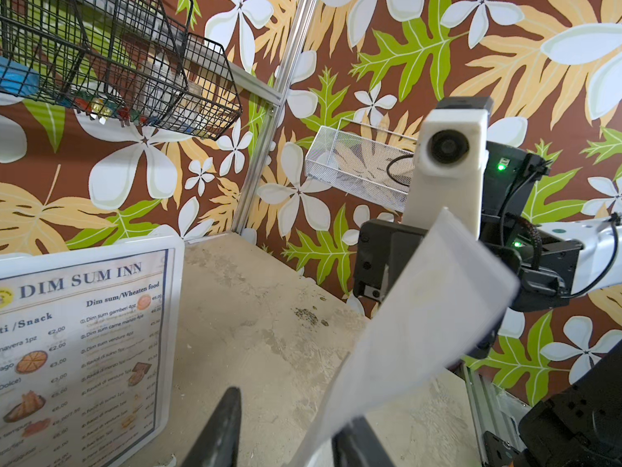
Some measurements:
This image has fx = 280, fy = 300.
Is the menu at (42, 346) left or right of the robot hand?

Pretty sure it's left.

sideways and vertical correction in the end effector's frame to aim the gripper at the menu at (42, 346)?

Move the gripper 166 millimeters to the left and 54 millimeters down.

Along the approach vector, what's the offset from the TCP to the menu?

74 millimeters in the pointing direction.

